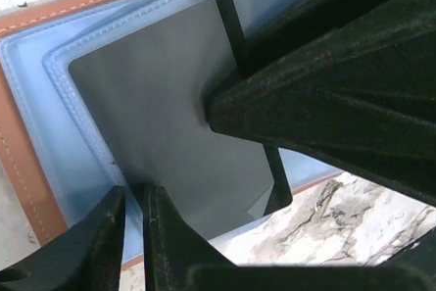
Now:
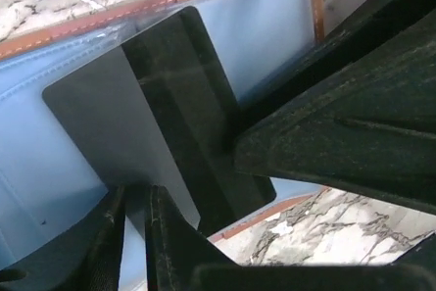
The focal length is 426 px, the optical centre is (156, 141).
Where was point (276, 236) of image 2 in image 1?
[340, 185]
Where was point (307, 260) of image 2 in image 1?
[367, 211]
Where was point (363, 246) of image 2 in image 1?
hidden
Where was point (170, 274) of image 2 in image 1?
on the gripper
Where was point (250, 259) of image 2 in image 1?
[314, 207]
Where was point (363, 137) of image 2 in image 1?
moved
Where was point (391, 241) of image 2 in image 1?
out of view
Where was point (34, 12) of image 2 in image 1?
out of view
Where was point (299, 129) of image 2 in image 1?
moved
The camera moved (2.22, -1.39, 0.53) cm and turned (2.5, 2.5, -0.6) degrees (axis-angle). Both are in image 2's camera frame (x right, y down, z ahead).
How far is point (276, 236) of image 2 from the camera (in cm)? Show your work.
Same point in image 1: (340, 185)
Lens distortion: small
Corrected for the turn = (340, 185) rotated by (-2.5, -2.5, 0.6) degrees = (319, 205)
Disparity in x = 319 - 276 = 43 px
Pixels from centre = 319 - 156 = 163 px
Depth = (focal length × move right - pixels from centre × move ahead) / disparity = (426 × 2.22 - 163 × 0.53) / 43 = (945.72 - 86.39) / 43 = 859.33 / 43 = 20.0 cm
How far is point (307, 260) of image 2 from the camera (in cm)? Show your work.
Same point in image 1: (367, 211)
Lens distortion: small
Corrected for the turn = (367, 211) rotated by (-2.5, -2.5, 0.6) degrees = (345, 231)
Disparity in x = 345 - 307 = 38 px
Pixels from centre = 345 - 156 = 189 px
Depth = (focal length × move right - pixels from centre × move ahead) / disparity = (426 × 2.22 - 189 × 0.53) / 38 = (945.72 - 100.17) / 38 = 845.55 / 38 = 22.3 cm
